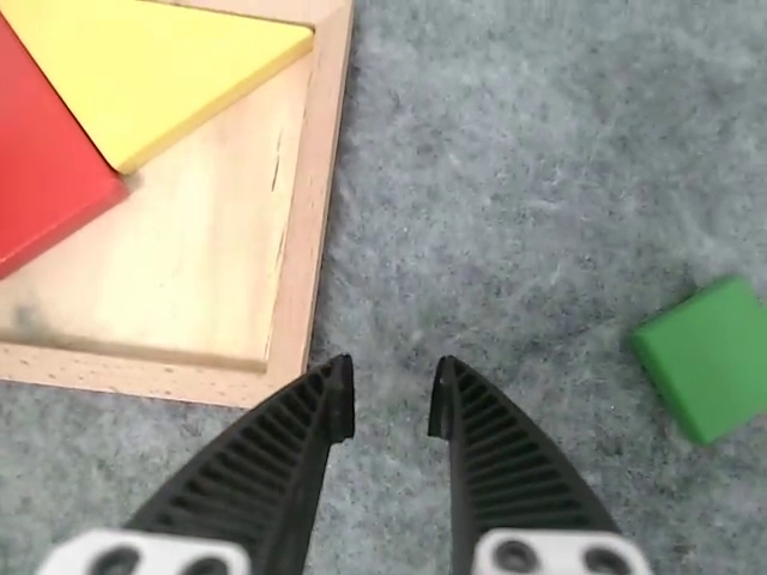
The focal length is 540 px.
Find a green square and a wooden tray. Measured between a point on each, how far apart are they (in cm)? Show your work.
Green square: at (701, 352), depth ≈ 15.8 cm
Wooden tray: at (180, 296), depth ≈ 16.1 cm
Difference across the image ≈ 15.3 cm
Depth difference = 16.1 − 15.8 = 0.3 cm
Total distance = √(difference across the image² + depth difference²) = √(15.3² + 0.3²) = 15.3 cm
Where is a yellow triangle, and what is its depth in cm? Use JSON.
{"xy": [142, 71], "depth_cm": 15.9}
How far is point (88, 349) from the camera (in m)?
0.159
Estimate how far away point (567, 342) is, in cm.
16.5
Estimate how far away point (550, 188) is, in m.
0.169
